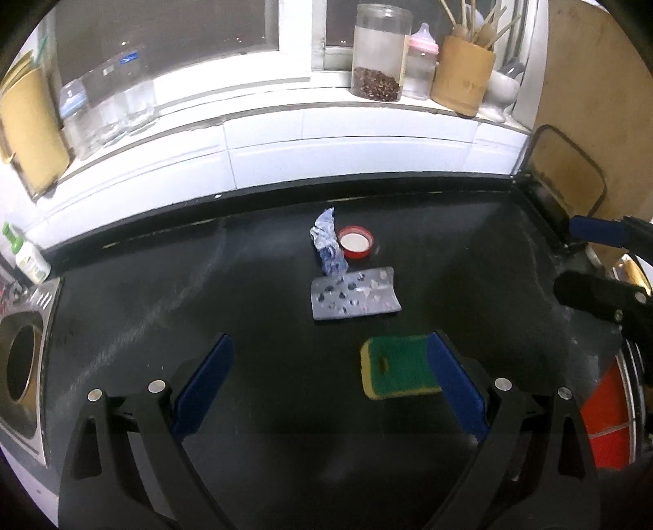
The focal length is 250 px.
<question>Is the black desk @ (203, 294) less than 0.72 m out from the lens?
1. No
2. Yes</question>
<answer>2. Yes</answer>
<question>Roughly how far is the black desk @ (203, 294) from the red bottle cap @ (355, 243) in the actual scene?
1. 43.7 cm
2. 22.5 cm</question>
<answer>2. 22.5 cm</answer>
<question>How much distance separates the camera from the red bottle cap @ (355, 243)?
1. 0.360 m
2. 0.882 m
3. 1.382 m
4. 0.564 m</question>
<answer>1. 0.360 m</answer>
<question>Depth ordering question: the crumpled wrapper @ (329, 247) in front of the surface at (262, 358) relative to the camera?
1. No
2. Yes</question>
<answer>1. No</answer>
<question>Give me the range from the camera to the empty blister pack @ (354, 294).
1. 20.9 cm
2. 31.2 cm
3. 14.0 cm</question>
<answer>2. 31.2 cm</answer>
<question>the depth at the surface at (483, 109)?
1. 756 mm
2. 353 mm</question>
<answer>2. 353 mm</answer>
